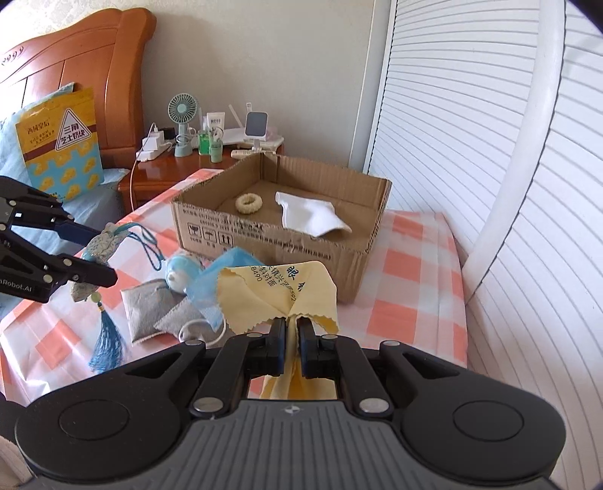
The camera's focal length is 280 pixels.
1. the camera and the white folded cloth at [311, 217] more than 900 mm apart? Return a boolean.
False
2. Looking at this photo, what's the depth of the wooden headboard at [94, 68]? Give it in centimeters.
It's roughly 62.7 cm from the lens.
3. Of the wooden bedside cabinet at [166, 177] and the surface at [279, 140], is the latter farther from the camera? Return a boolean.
True
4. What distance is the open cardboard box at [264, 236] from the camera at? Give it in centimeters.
About 30.7 cm.
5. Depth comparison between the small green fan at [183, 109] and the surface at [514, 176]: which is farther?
I'd go with the small green fan at [183, 109].
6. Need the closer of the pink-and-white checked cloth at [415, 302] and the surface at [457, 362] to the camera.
The surface at [457, 362], by the look of it.
